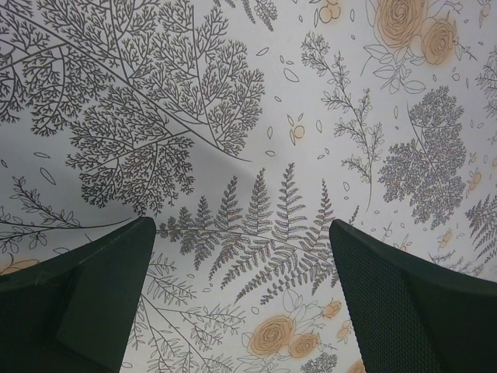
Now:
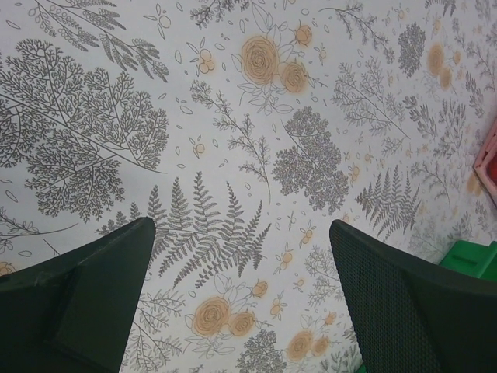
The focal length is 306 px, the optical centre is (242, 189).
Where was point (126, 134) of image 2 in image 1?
[207, 103]
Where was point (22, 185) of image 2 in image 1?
[63, 162]
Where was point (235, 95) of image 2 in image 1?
[358, 60]
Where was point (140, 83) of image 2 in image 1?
[236, 28]
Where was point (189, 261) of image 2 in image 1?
[258, 273]
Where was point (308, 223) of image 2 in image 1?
[405, 238]
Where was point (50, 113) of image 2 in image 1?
[107, 62]
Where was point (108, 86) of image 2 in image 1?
[191, 28]
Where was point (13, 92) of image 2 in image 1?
[57, 23]
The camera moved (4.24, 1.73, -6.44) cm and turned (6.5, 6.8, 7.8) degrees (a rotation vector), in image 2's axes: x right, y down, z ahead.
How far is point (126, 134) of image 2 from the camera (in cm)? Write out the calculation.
Same point in image 1: (207, 103)
Lens distortion: small
Without the rotation = (207, 103) rotated by (-6.5, -6.8, -7.8) degrees = (162, 146)
Parallax in x = 162 - 126 = 36 px
Pixels from centre = 162 - 242 = -80 px
Depth = (focal length * move right - pixels from centre * move ahead) / parallax = (306 * 4.24 - (-80) * (-6.44)) / 36 = (1297.44 - 515.2) / 36 = 782.24 / 36 = 21.7 cm
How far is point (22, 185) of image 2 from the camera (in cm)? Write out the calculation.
Same point in image 1: (63, 162)
Lens distortion: small
Without the rotation = (63, 162) rotated by (-6.5, -6.8, -7.8) degrees = (10, 225)
Parallax in y = 225 - 185 = 40 px
Pixels from centre = 225 - 189 = 36 px
Depth = (focal length * move down - pixels from centre * move ahead) / parallax = (306 * 1.73 - 36 * (-6.44)) / 40 = (529.38 - (-231.84)) / 40 = 761.22 / 40 = 19.0 cm
